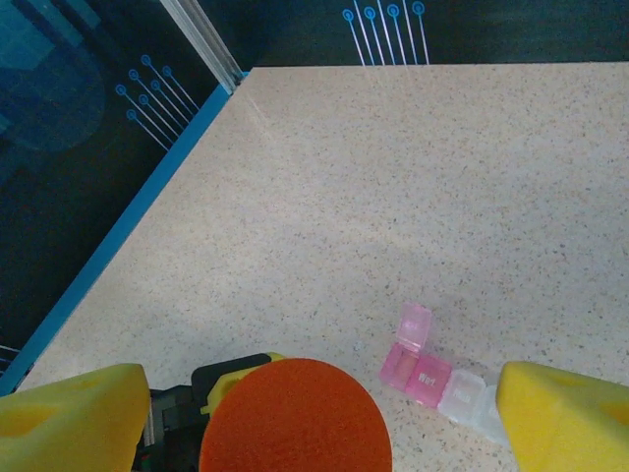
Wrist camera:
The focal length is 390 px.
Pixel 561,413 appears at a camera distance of 3 inches.
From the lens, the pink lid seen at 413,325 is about 13 inches away.
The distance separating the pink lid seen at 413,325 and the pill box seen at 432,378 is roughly 2 inches.
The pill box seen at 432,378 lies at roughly 13 inches from the camera.
